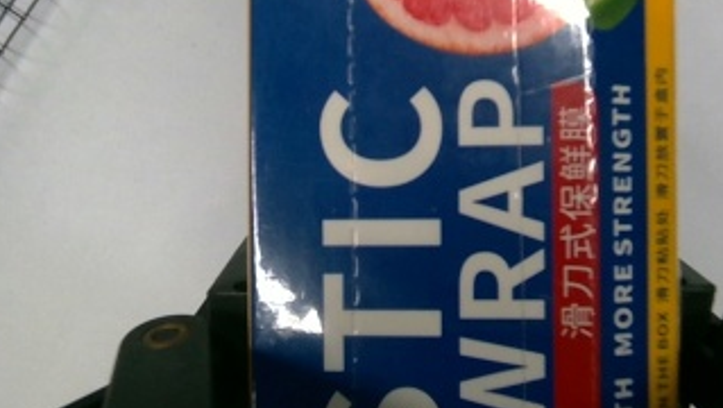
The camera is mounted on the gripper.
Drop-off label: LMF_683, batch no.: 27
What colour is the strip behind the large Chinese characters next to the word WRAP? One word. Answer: Red
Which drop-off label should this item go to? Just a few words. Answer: LMF_683
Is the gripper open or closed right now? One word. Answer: Open
What's the depth of the long blue plastic wrap box located at 449,214 in this frame? Answer: The depth is 5 cm.
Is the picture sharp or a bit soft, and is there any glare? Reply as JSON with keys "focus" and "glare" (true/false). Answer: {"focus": "soft", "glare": true}
